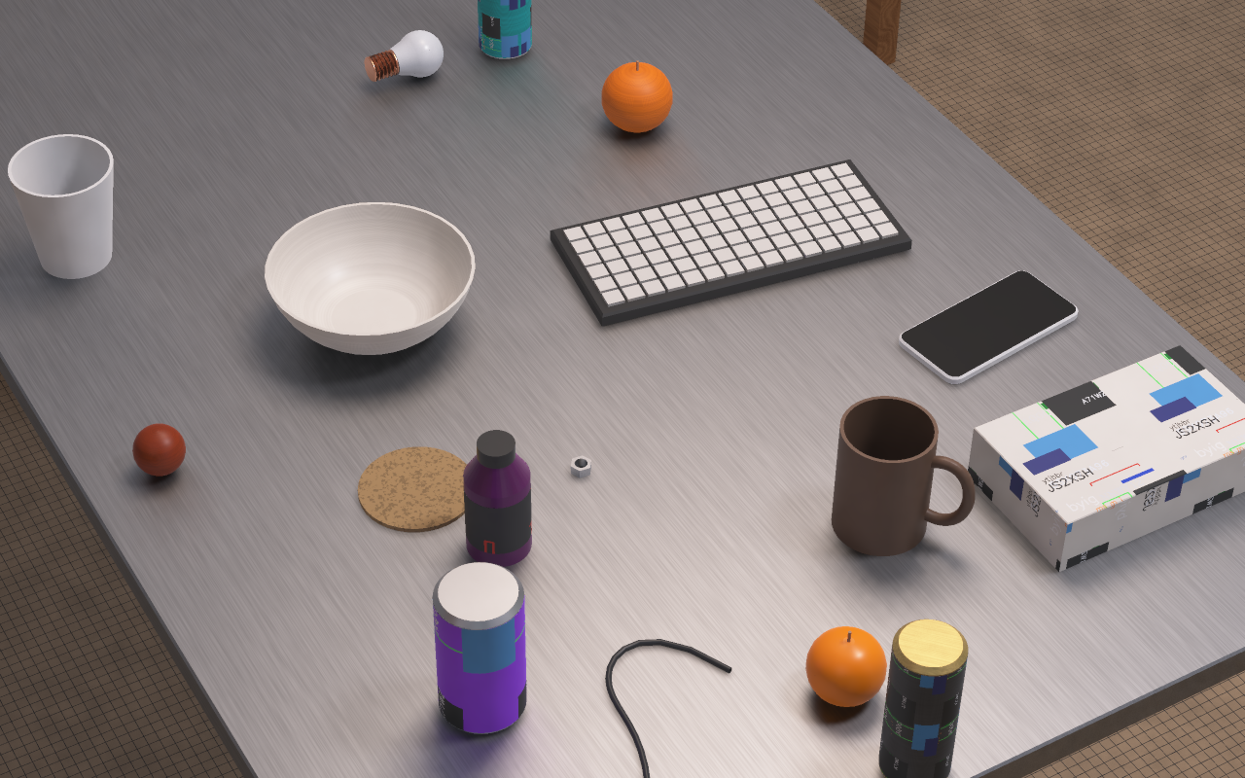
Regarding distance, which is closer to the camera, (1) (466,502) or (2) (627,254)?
(1) (466,502)

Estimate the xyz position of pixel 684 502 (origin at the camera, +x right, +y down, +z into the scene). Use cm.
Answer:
(5.0, 9.2, 208.7)

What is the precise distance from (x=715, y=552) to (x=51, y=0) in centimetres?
101.7

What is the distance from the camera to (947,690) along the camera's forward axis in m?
1.79

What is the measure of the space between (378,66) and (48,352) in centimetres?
46.8

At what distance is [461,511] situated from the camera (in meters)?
2.07

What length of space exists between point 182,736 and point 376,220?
102.1 cm

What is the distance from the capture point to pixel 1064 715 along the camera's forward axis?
1923 millimetres

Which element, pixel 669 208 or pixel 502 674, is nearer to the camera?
pixel 502 674

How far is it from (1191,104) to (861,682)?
237.2 centimetres

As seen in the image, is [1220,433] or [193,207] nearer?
[1220,433]

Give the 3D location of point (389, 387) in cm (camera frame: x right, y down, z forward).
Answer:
(-19.8, -0.1, 218.6)

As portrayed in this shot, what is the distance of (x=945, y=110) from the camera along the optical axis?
13.232 ft

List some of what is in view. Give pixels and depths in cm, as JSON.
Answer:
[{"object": "nut", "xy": [579, 463], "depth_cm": 211.5}, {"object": "box", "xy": [1114, 457], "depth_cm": 205.1}]

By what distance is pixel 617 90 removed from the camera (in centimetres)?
242.1

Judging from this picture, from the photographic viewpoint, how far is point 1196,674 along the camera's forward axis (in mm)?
1959

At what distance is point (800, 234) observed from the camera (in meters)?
2.32

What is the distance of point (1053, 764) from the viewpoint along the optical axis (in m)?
3.06
